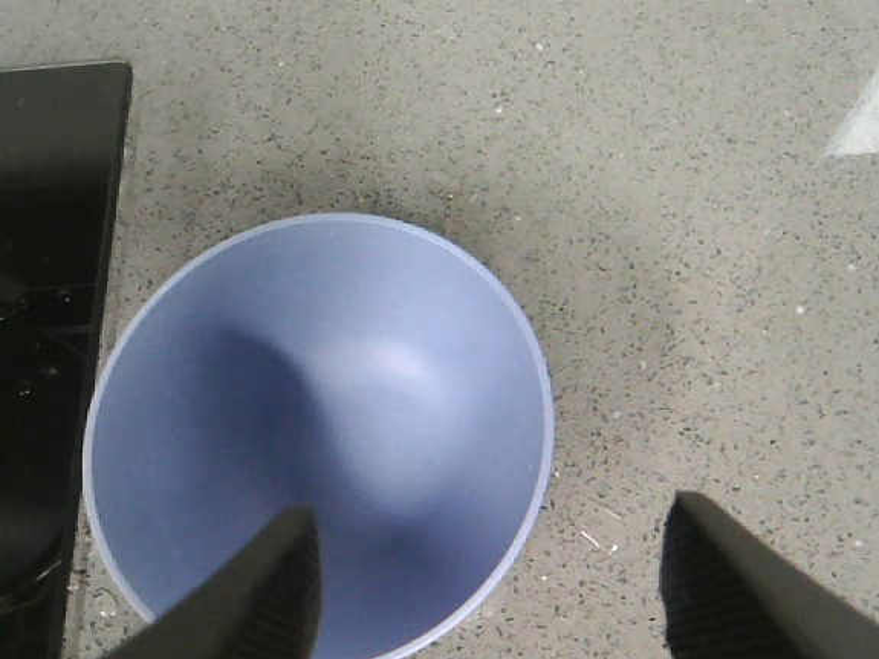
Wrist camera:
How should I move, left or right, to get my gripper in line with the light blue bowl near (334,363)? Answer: left
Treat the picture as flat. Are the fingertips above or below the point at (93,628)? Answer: above
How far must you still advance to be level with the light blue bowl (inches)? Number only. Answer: 7.4
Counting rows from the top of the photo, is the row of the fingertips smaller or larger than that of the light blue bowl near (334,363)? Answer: larger
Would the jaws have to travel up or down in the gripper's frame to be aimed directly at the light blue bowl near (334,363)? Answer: down
